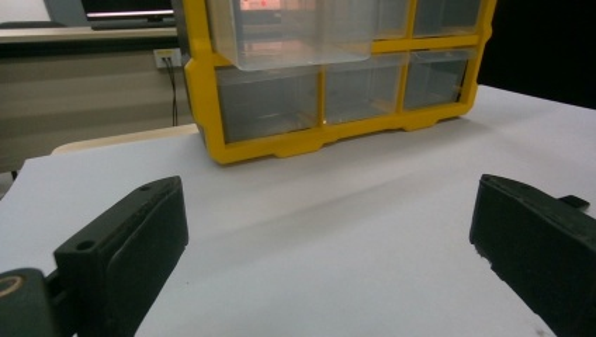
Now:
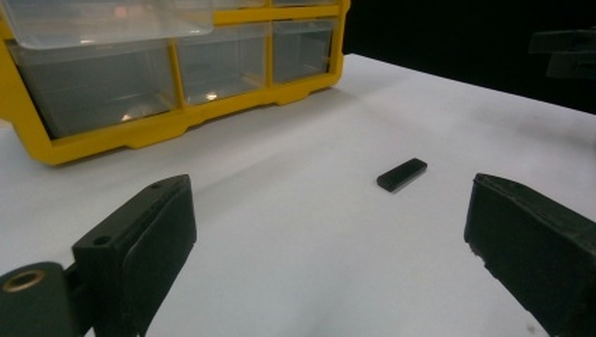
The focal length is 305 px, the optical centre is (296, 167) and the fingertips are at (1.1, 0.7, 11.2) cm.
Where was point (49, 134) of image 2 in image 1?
[225, 139]
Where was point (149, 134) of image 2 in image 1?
[292, 146]
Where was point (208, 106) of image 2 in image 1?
[343, 126]
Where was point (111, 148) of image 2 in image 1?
[263, 155]
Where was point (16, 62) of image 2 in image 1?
[217, 83]
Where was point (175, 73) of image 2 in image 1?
[320, 96]
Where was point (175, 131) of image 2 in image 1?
[312, 146]
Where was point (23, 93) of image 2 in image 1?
[216, 106]
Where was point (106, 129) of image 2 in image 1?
[261, 139]
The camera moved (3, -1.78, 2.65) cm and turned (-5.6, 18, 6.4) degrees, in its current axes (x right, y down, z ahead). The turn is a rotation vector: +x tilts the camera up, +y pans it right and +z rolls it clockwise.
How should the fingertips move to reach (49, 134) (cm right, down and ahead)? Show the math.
Same point in image 1: (225, 139)
Lens distortion: small
With the camera's turn undone = (225, 139) rotated by (5.6, -18, -6.4) degrees = (105, 118)
Parallax in x = 105 − 49 = 56 px
Pixels from centre = 105 − 296 = -191 px
Depth = (focal length × move right − pixels from centre × move ahead) / parallax = (305 × 3 − (-191) × 2.65) / 56 = (915 − (-506.15)) / 56 = 1421.15 / 56 = 25.4 cm
Right of the camera ≈ -20.8 cm
Down from the camera ≈ -2.9 cm
Offset = (right, down, depth) − fingertips = (-20.8, -2.9, 25.4) − (1.1, 0.7, 11.2) = (-21.9, -3.6, 14.2) cm
Between the fingers? no
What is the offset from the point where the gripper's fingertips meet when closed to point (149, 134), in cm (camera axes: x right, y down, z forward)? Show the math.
Same point in image 1: (292, 146)
Lens distortion: small
With the camera's turn undone = (292, 146) rotated by (5.6, -18, -6.4) degrees = (188, 120)
Parallax in x = 188 − 149 = 39 px
Pixels from centre = 188 − 296 = -108 px
Depth = (focal length × move right − pixels from centre × move ahead) / parallax = (305 × 3 − (-108) × 2.65) / 39 = (915 − (-286.2)) / 39 = 1201.2 / 39 = 30.8 cm
Right of the camera = (x − centre x) × depth / focal length = (149 − 296) × 30.8 / 305 = -14.8 cm
Down from the camera = (y − centre y) × depth / focal length = (134 − 167) × 30.8 / 305 = -3.3 cm
Offset = (right, down, depth) − fingertips = (-14.8, -3.3, 30.8) − (1.1, 0.7, 11.2) = (-15.9, -4.0, 19.6) cm
Between the fingers? no
